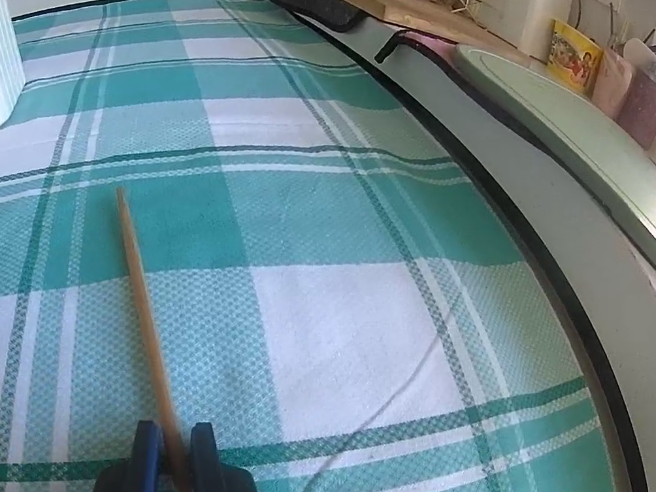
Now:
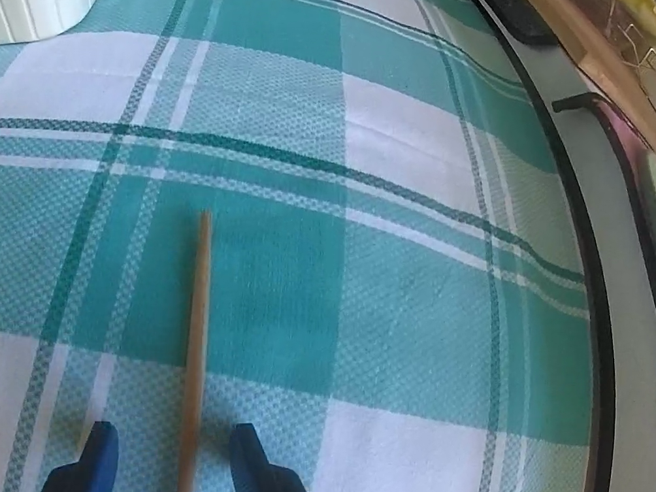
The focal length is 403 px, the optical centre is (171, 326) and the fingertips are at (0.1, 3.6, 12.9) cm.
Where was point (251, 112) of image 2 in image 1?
[140, 137]
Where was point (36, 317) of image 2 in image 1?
[12, 281]
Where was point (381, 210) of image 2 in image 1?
[249, 160]
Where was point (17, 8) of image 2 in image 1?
out of view
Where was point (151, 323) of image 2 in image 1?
[98, 261]
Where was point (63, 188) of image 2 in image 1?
[18, 208]
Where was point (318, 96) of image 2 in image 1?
[187, 116]
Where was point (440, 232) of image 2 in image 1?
[301, 161]
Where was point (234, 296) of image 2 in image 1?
[155, 231]
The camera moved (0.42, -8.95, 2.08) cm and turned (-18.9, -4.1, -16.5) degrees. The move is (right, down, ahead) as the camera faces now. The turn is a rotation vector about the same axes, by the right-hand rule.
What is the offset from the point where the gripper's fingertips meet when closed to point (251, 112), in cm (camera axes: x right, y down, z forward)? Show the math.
Same point in image 1: (140, 137)
Lens distortion: noticeable, but triangulation still works here
Without the rotation = (140, 137) rotated by (18.9, 4.1, 16.5) degrees = (256, -59)
Parallax in y = -59 - 112 = -171 px
Pixels from centre = -59 - 326 = -385 px
Depth = (focal length * move down - pixels from centre * move ahead) / parallax = (403 * (-8.95) - (-385) * 2.08) / (-171) = (-3606.85 - (-800.8)) / (-171) = -2806.05 / (-171) = 16.4 cm
Right of the camera ≈ 3.7 cm
Down from the camera ≈ -9.9 cm
Offset = (right, down, depth) - fingertips = (3.7, -9.9, 16.4) - (0.1, 3.6, 12.9) = (3.6, -13.5, 3.5) cm
Between the fingers? no
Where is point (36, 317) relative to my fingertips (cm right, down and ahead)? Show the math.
Same point in image 1: (12, 281)
Lens distortion: small
Without the rotation = (12, 281) rotated by (18.9, 4.1, 16.5) degrees = (69, 95)
Parallax in y = 95 - 317 = -222 px
Pixels from centre = 95 - 326 = -231 px
Depth = (focal length * move down - pixels from centre * move ahead) / parallax = (403 * (-8.95) - (-231) * 2.08) / (-222) = (-3606.85 - (-480.48)) / (-222) = -3126.37 / (-222) = 14.1 cm
Right of the camera ≈ -4.9 cm
Down from the camera ≈ -0.4 cm
Offset = (right, down, depth) - fingertips = (-4.9, -0.4, 14.1) - (0.1, 3.6, 12.9) = (-5.0, -4.0, 1.2) cm
Between the fingers? no
